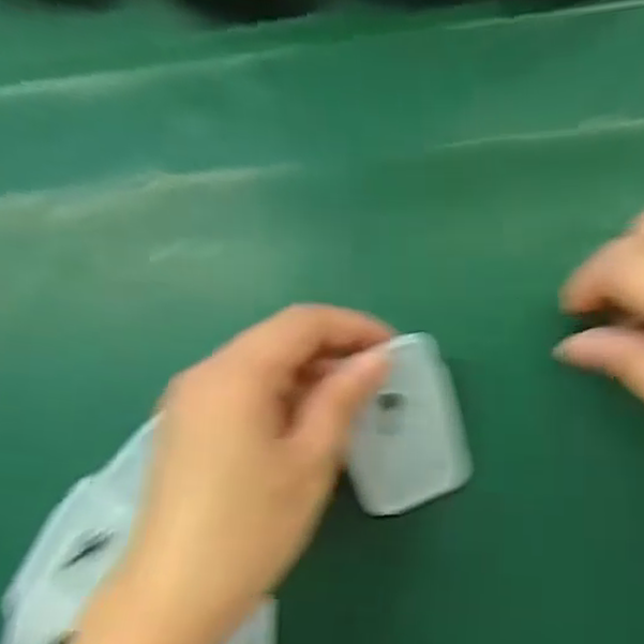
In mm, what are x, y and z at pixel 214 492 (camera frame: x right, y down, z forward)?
(-31, 52, 229)

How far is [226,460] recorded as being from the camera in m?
0.23

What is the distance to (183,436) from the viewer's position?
241 mm

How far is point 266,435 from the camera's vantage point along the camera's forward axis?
239mm

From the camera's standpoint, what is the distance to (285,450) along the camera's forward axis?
0.24 metres

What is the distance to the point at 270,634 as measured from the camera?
308 millimetres

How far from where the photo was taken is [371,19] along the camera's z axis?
1.127 feet

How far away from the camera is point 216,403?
241mm

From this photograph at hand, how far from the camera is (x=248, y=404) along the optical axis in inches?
9.49

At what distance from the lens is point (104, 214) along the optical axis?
0.34m
